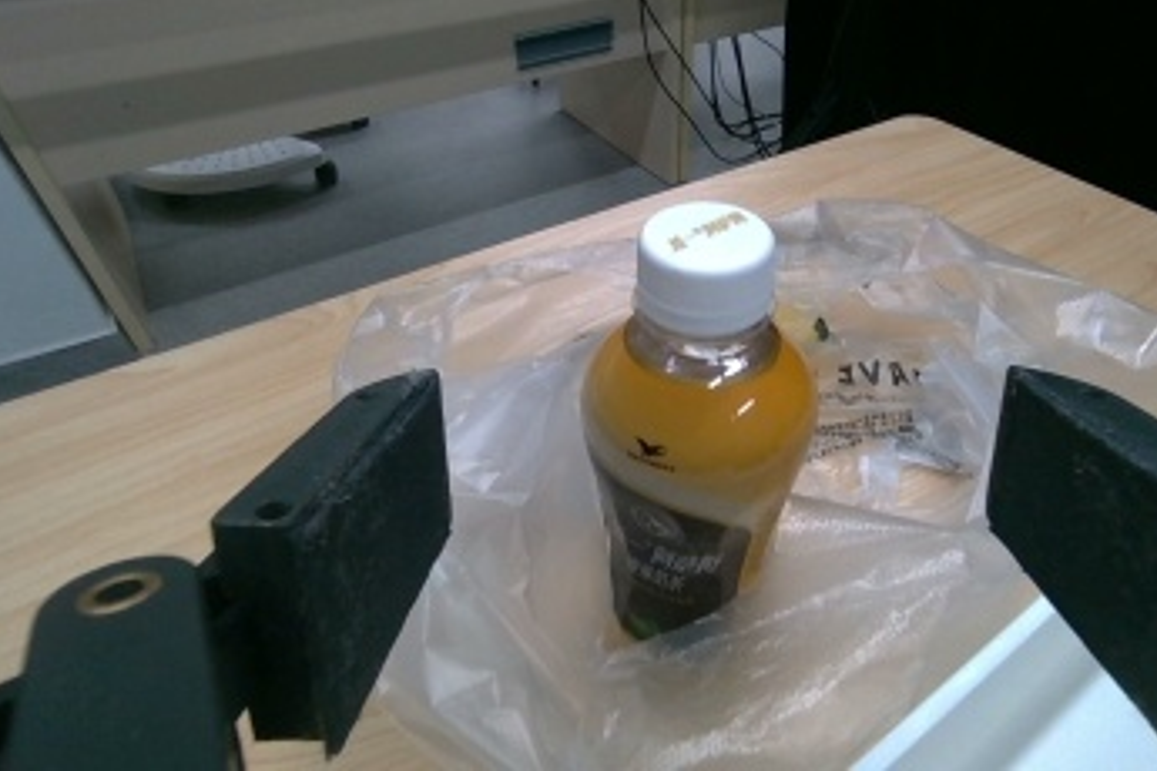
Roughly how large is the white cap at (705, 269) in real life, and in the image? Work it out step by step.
Actual size ~ 2.8 cm
Edge pixels: (638, 269), (773, 269)
Size in pixels = 773 - 638 = 135 px
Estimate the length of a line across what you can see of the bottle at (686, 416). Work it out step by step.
Actual size ~ 5.5 cm
Edge pixels: (584, 434), (812, 395)
Size in pixels = sqrt((812 - 584)**2 + (434 - 395)**2) = 231 px
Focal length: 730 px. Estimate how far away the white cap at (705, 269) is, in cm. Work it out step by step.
Depth = focal length * actual size / size in pixels = 730 * 2.8 / 135 = 15.1 cm
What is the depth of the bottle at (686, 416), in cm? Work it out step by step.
Depth = focal length * actual size / size in pixels = 730 * 5.5 / 231 = 17.4 cm
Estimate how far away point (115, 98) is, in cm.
108.5
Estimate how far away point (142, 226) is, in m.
1.627
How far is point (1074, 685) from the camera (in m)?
0.243
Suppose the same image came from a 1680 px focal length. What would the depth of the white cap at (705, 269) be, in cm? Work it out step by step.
Depth = focal length * actual size / size in pixels = 1680 * 2.8 / 135 = 34.8 cm
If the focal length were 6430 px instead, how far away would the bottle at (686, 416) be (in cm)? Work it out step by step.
Depth = focal length * actual size / size in pixels = 6430 * 5.5 / 231 = 153.1 cm
